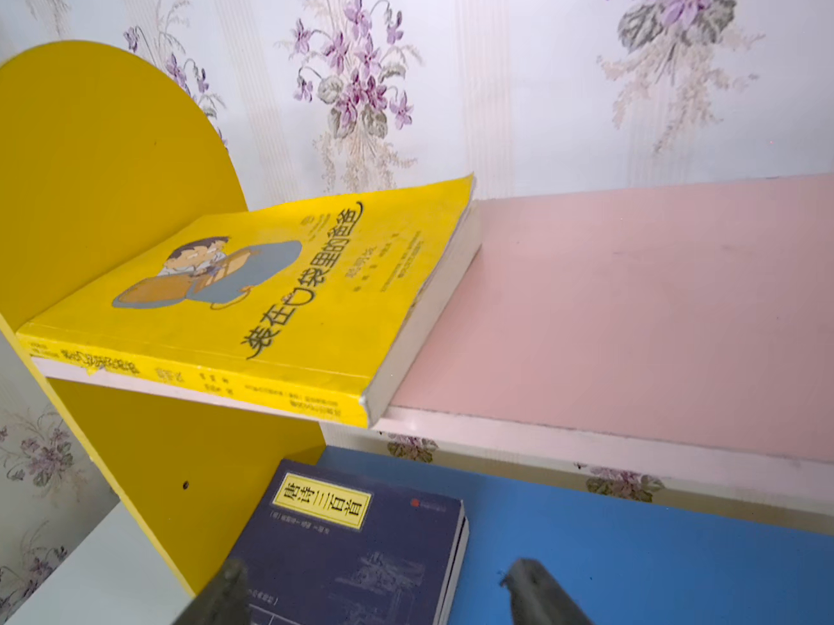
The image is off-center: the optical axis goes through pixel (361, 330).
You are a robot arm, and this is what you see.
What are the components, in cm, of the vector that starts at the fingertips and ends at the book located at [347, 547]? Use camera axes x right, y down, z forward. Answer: (-2.2, 11.5, 26.3)
